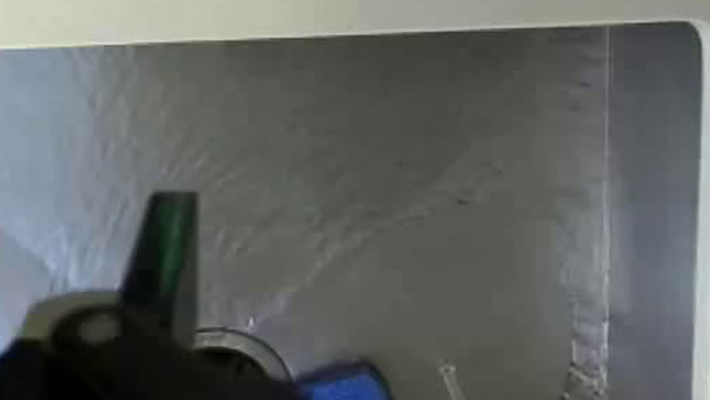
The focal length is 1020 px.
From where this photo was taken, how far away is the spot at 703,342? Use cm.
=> 61.8 cm
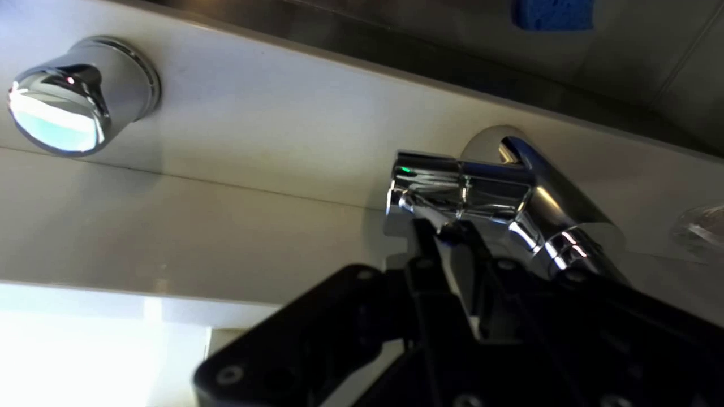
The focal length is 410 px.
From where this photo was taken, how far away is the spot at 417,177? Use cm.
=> 21.5 cm
